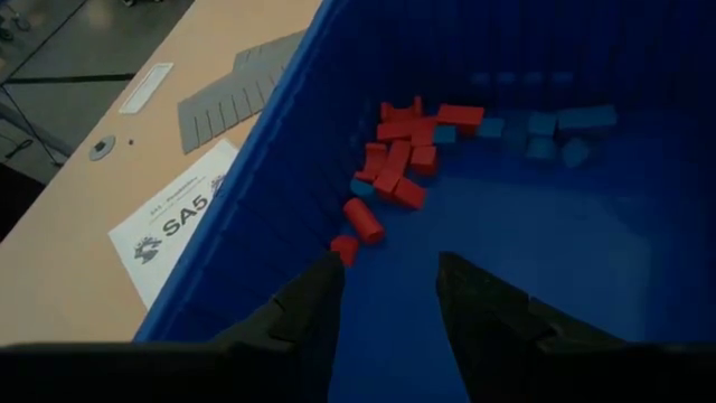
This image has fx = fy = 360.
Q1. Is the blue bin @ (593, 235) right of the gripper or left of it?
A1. right

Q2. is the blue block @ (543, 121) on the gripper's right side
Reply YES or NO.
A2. YES

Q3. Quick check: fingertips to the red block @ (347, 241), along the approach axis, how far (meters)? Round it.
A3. approximately 0.33 m

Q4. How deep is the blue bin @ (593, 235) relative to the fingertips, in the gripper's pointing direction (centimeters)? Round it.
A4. approximately 26 cm

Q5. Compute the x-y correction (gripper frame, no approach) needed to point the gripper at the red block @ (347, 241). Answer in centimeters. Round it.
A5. left: 3 cm / down: 15 cm

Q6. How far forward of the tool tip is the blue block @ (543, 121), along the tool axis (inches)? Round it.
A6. approximately 14 in

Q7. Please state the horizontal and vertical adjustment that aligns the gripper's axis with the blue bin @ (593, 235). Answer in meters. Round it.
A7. right: 0.24 m / down: 0.11 m

